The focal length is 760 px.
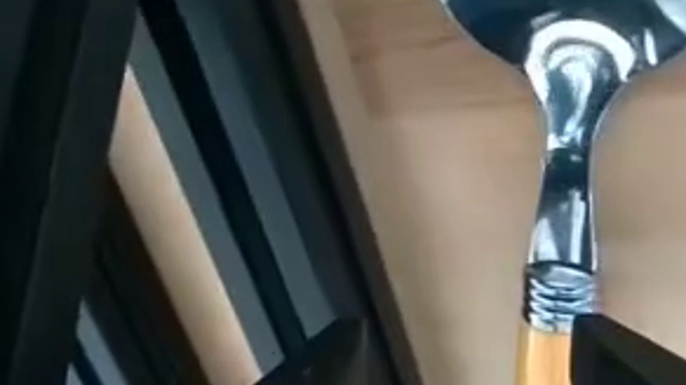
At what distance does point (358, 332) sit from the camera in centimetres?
9.6

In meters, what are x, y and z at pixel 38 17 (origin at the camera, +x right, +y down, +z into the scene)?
(-0.029, -0.017, 0.076)

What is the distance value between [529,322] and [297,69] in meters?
0.053

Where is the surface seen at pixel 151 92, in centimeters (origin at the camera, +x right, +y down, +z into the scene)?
(-2.9, -1.5, 11.8)

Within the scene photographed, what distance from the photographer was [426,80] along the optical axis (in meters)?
0.116

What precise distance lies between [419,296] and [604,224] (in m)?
0.038

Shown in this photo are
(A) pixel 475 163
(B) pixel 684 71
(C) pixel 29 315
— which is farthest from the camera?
(A) pixel 475 163

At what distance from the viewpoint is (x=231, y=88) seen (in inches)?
4.38

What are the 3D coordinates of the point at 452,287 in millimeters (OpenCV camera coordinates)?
(20, 17, 134)

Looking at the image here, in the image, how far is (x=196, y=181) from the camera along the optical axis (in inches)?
4.83

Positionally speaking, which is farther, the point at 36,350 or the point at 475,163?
the point at 475,163

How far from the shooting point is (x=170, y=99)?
0.118 m

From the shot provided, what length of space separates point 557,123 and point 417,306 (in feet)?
0.161

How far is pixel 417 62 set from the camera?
0.378 ft

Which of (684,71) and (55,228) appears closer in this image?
(55,228)

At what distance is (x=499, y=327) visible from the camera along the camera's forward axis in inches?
5.29

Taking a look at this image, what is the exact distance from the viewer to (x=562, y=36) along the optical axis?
0.098 meters

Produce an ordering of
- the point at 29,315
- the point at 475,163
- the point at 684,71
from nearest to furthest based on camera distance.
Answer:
the point at 29,315
the point at 684,71
the point at 475,163

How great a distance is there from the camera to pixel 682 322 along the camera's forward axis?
0.387ft

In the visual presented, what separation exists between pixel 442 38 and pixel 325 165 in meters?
0.028

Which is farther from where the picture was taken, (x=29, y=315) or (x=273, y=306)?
(x=273, y=306)

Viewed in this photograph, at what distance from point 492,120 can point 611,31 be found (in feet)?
0.082
